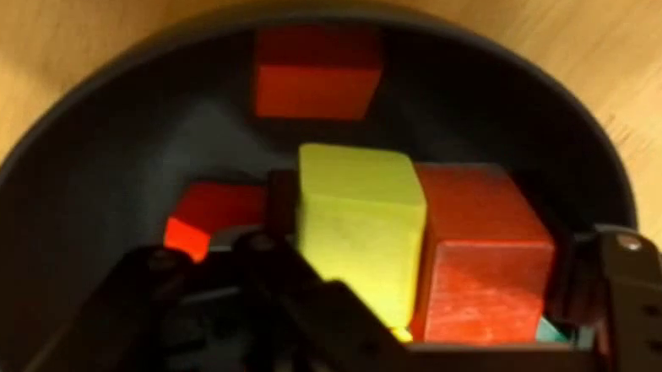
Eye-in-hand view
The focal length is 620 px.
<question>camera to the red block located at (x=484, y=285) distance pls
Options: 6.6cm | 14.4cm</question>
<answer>14.4cm</answer>
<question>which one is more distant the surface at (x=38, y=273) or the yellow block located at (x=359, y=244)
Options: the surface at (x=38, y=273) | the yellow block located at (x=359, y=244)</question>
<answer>the surface at (x=38, y=273)</answer>
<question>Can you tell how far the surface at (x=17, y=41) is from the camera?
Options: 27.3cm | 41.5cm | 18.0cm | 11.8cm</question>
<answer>18.0cm</answer>
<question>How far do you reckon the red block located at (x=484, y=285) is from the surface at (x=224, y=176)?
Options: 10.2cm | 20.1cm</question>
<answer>10.2cm</answer>
